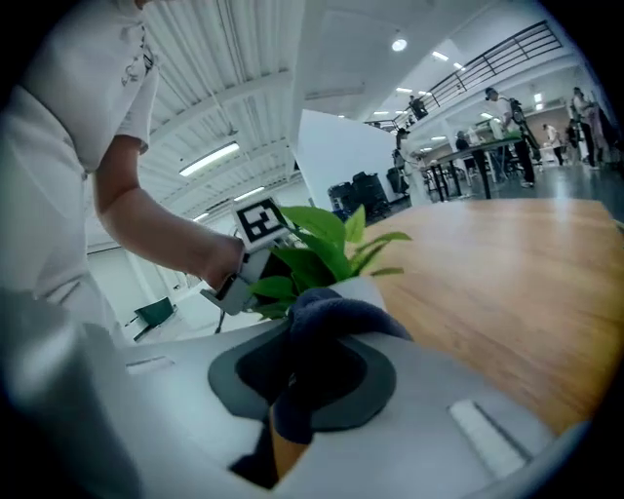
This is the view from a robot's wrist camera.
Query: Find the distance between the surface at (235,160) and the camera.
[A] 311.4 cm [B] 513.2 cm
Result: A
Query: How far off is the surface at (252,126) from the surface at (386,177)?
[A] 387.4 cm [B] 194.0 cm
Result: A
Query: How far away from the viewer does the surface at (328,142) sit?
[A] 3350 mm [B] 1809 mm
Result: A
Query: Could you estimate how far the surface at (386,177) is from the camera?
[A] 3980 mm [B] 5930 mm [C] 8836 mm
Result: A
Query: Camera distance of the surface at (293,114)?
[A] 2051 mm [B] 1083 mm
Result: A
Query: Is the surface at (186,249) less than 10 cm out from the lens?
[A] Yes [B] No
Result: B
